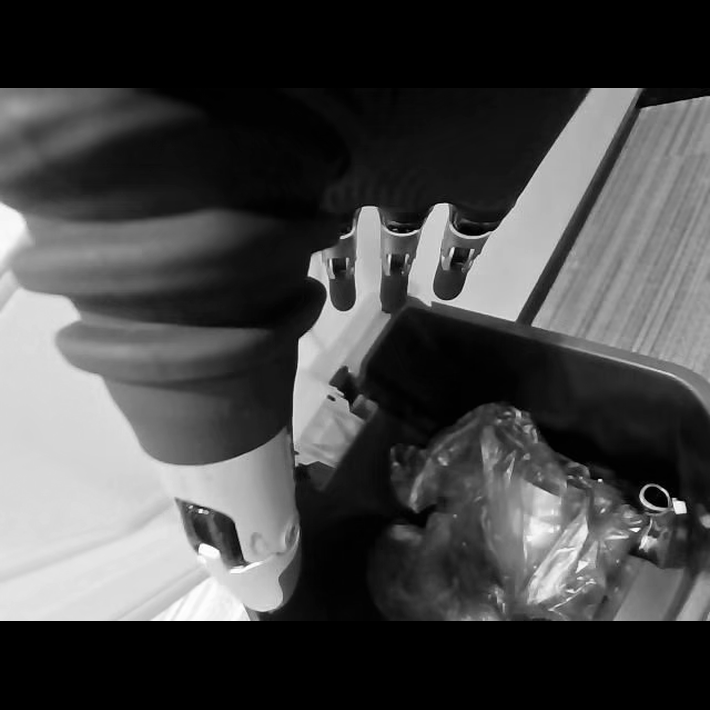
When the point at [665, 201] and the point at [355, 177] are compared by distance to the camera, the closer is the point at [355, 177].
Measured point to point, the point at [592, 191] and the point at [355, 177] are 100.6 cm apart.
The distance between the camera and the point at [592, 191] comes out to 78.6 cm.
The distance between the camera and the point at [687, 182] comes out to 66.6 cm.
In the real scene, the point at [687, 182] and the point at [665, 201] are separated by 5.7 cm, point to point.
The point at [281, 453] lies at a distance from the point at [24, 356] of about 15.8 cm.
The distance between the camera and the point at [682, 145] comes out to 70.6 cm.
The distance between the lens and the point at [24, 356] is 15.3 cm.
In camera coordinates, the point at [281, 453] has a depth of 7.2 cm.
